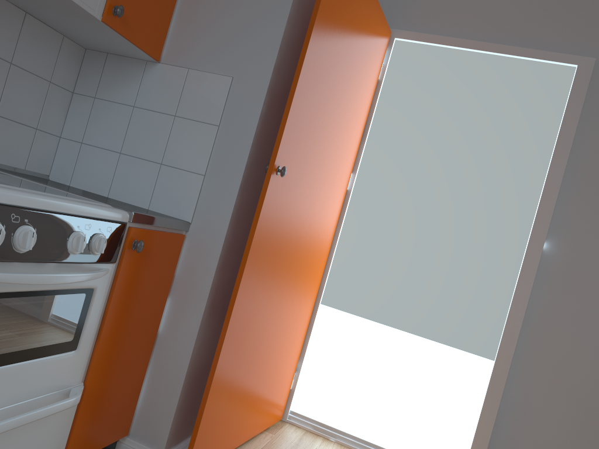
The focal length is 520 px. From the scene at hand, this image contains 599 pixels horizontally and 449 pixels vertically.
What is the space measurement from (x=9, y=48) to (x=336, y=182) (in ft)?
4.62

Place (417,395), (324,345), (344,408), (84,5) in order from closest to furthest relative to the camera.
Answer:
(84,5), (344,408), (417,395), (324,345)

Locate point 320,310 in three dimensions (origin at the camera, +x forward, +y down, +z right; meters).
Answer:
(14.65, 2.59, 1.03)

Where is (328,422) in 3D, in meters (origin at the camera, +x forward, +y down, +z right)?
(5.94, 2.33, 0.51)

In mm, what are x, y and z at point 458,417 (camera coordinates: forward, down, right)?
(7691, 2945, 2588)

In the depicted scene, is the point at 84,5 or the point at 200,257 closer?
the point at 84,5

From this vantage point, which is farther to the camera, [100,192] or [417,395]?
[417,395]

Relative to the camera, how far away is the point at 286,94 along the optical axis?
2015 millimetres

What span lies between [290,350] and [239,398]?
0.46 m

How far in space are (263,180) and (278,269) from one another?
36 cm

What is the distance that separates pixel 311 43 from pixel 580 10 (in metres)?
1.45

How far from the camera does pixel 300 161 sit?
199 cm

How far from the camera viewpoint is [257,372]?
213 centimetres

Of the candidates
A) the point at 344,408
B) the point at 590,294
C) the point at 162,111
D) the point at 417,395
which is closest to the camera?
the point at 162,111

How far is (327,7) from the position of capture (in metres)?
1.86

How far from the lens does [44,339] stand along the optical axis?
1.33 m

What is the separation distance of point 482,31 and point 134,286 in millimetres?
2034

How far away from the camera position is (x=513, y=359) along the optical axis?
2.35 meters

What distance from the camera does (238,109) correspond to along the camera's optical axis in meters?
1.86

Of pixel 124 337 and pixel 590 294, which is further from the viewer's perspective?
pixel 590 294

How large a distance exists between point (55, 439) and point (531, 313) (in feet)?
6.50

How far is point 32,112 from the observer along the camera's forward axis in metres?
1.93

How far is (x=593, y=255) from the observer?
2292 mm
